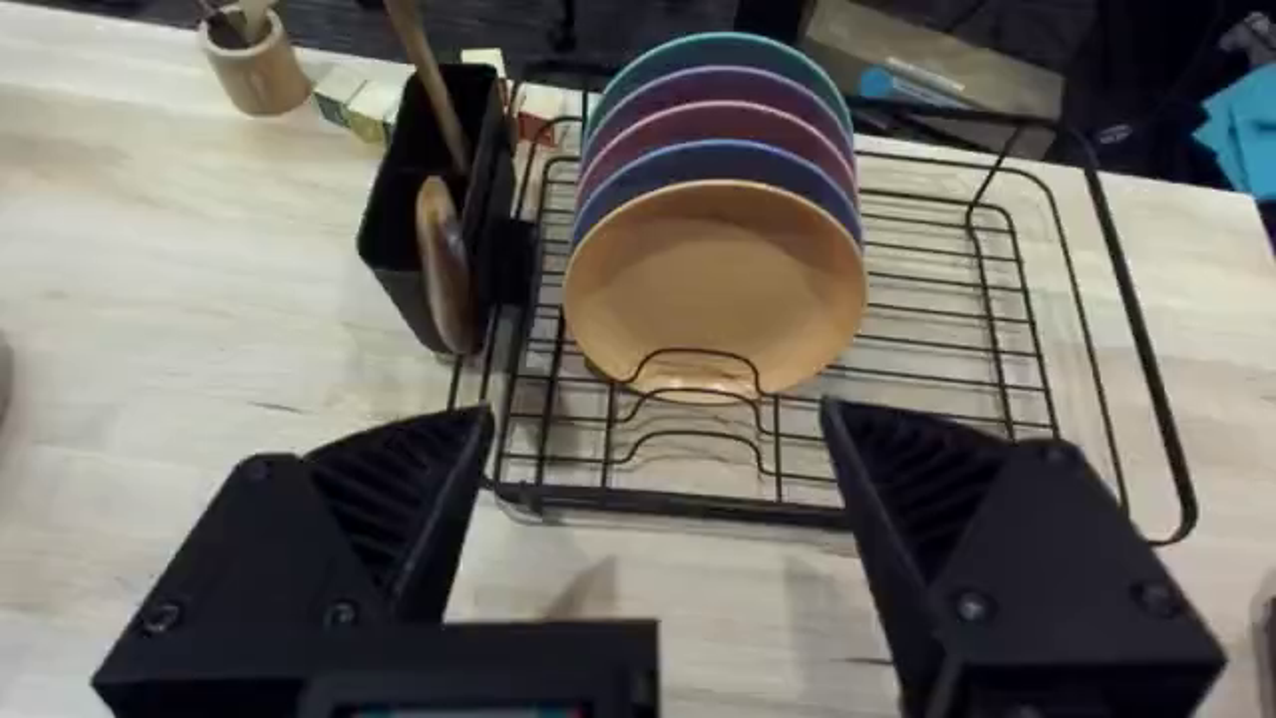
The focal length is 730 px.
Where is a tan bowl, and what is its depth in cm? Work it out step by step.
Location: (720, 268)
Endpoints: (565, 291), (864, 291)
Apparent size = 864 - 565 = 299 px
Real size ≈ 17.3 cm
Distance from the camera = focal length * real size / apparent size = 730 * 17.3 / 299 = 42.2 cm
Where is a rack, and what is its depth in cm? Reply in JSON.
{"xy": [959, 356], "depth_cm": 53.7}
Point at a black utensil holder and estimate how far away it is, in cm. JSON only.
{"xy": [419, 158], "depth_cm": 45.2}
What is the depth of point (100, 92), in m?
0.578
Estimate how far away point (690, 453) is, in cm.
48.1
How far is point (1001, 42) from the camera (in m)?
2.096
